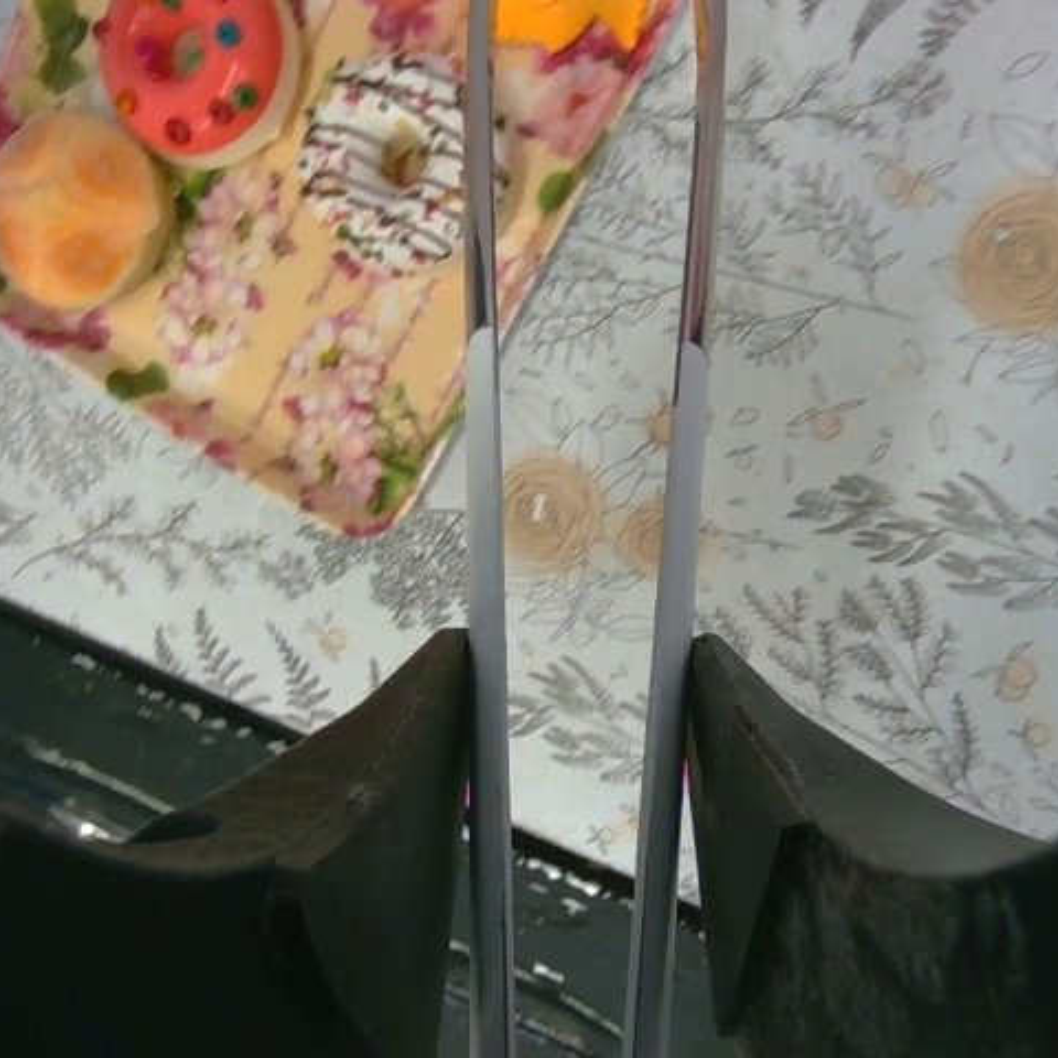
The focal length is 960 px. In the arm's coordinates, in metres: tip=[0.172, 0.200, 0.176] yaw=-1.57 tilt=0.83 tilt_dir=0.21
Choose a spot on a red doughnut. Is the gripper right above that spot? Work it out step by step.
Red doughnut: at (201, 109)
Where the gripper would land: (699, 560)
Offset right in the image ≈ -0.155 m
Offset up in the image ≈ 0.145 m
Image right, in the arm's axes = (cos(yaw), sin(yaw)) = (cos(-1.57), sin(-1.57)) = (0.001, -1.000)
Image up, in the arm's axes = (-sin(yaw), cos(yaw)) = (1.000, 0.001)
Move = offset right * image right + offset up * image up = -0.155 * (0.001, -1.000) + 0.145 * (1.000, 0.001) = (0.145, 0.155) m
Target = tip + move = (0.172, 0.200) + (0.145, 0.155) = (0.317, 0.355) m
Distance to move = sqrt(0.145^2 + 0.155^2) = 0.212 m
Lined up (within 0.02 m)? 0.212 >= 0.02, so no
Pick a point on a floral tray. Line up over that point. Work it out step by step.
Floral tray: at (305, 384)
Where the gripper would land: (699, 560)
Offset right in the image ≈ -0.139 m
Offset up in the image ≈ 0.060 m
Image right, in the arm's axes = (cos(yaw), sin(yaw)) = (cos(-1.57), sin(-1.57)) = (0.001, -1.000)
Image up, in the arm's axes = (-sin(yaw), cos(yaw)) = (1.000, 0.001)
Move = offset right * image right + offset up * image up = -0.139 * (0.001, -1.000) + 0.060 * (1.000, 0.001) = (0.060, 0.139) m
Target = tip + move = (0.172, 0.200) + (0.060, 0.139) = (0.232, 0.339) m
Distance to move = sqrt(0.060^2 + 0.139^2) = 0.151 m
Lined up to begin with (within 0.02 m)? 0.151 >= 0.02, so no
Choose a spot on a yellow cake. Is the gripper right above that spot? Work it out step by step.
Yellow cake: at (78, 203)
Where the gripper would land: (699, 560)
Offset right in the image ≈ -0.198 m
Offset up in the image ≈ 0.117 m
Image right, in the arm's axes = (cos(yaw), sin(yaw)) = (cos(-1.57), sin(-1.57)) = (0.001, -1.000)
Image up, in the arm's axes = (-sin(yaw), cos(yaw)) = (1.000, 0.001)
Move = offset right * image right + offset up * image up = -0.198 * (0.001, -1.000) + 0.117 * (1.000, 0.001) = (0.117, 0.198) m
Target = tip + move = (0.172, 0.200) + (0.117, 0.198) = (0.289, 0.398) m
Distance to move = sqrt(0.117^2 + 0.198^2) = 0.230 m
Lined up (within 0.02 m)? 0.230 >= 0.02, so no
